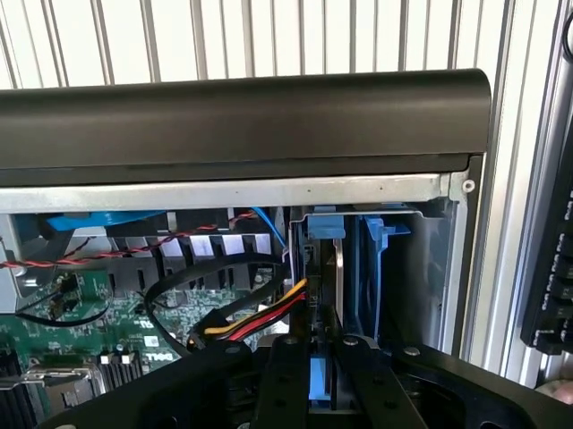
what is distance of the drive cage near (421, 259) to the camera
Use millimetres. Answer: ~196 millimetres.
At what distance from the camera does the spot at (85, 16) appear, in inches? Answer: ~11.2 inches.
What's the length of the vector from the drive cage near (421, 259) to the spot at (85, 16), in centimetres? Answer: ~31.7 centimetres.
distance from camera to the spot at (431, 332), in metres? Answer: ~0.177 metres.
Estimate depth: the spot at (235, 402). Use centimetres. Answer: ~10.2 centimetres.
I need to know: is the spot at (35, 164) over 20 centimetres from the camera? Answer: No.
